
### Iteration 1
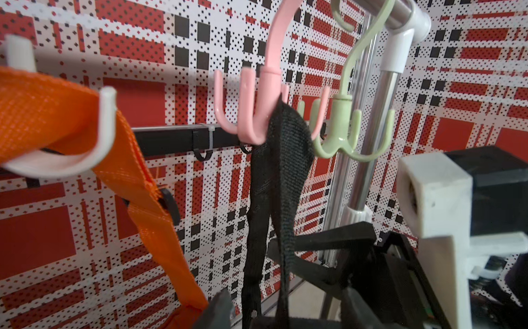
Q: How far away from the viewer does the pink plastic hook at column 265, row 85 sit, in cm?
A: 12.1
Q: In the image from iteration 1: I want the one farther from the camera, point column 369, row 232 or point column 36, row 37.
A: point column 36, row 37
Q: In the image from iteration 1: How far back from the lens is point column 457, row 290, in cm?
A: 10.3

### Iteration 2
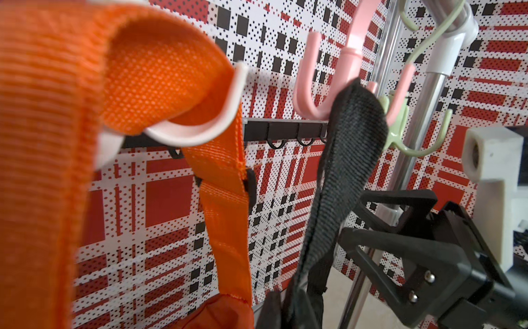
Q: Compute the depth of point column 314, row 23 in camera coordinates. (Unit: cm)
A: 42.5
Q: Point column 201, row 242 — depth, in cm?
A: 44.1
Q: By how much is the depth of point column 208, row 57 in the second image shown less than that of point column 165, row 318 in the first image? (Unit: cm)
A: 39.7
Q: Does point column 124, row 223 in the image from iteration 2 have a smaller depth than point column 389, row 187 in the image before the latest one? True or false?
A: true

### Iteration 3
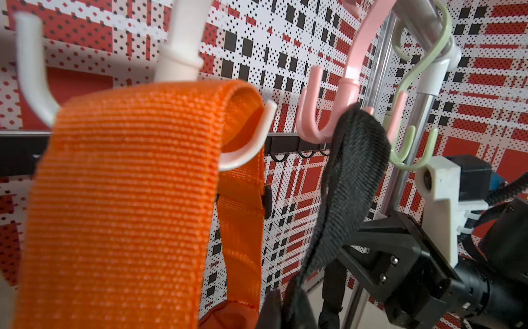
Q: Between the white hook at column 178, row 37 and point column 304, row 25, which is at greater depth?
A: point column 304, row 25

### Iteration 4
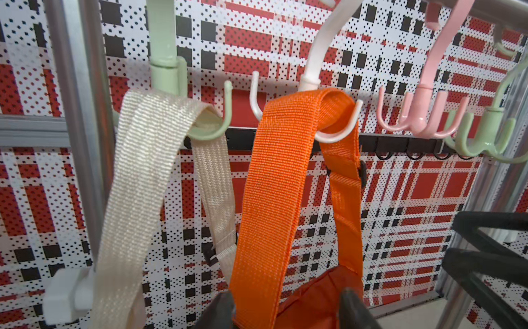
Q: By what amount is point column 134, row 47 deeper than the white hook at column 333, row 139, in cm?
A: 13.7
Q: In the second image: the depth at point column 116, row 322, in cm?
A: 37.8
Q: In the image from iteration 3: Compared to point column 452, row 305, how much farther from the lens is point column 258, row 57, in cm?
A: 18.3
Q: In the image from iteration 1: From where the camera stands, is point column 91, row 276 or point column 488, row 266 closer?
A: point column 488, row 266
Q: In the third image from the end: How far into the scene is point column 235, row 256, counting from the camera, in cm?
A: 18.0
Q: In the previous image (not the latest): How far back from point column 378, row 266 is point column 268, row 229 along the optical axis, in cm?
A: 34.8
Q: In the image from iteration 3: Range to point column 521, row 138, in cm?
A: 46.9
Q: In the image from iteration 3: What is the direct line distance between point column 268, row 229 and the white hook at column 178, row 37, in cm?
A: 52.2
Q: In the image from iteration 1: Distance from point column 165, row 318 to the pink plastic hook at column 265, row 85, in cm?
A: 51.4
